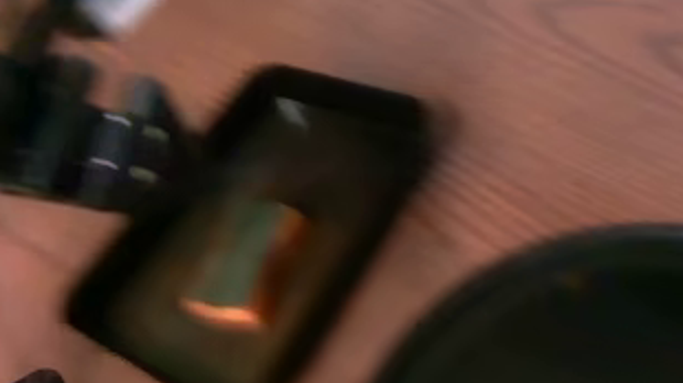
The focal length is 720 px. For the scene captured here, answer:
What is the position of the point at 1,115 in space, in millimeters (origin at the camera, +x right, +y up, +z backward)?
(-149, 34, -329)

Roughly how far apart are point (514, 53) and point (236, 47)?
0.950 feet

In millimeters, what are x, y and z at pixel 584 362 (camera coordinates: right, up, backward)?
(148, -103, -425)

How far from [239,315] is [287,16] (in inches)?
14.01

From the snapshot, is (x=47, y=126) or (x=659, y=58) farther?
(x=659, y=58)

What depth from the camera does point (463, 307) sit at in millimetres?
461

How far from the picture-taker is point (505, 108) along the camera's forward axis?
57.1 cm

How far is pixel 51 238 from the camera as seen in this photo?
65.0cm

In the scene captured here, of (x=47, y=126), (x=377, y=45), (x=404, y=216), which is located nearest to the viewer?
(x=47, y=126)

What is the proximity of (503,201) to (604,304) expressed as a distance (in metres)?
0.112

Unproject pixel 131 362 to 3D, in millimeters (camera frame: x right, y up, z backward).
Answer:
(-146, -119, -526)

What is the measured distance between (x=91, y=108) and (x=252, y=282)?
0.204 meters

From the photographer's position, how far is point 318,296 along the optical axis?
1.572 ft

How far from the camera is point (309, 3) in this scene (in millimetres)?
745

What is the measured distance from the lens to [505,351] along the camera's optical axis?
0.445 meters

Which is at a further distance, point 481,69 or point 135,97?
point 481,69

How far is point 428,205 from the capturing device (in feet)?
1.765

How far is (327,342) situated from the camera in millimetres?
496

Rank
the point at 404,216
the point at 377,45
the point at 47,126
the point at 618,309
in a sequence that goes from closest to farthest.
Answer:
the point at 47,126 < the point at 618,309 < the point at 404,216 < the point at 377,45

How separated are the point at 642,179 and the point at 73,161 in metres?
0.368

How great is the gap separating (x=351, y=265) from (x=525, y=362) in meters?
0.135

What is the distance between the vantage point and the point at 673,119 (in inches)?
20.12

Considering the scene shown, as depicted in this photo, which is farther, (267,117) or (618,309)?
(267,117)
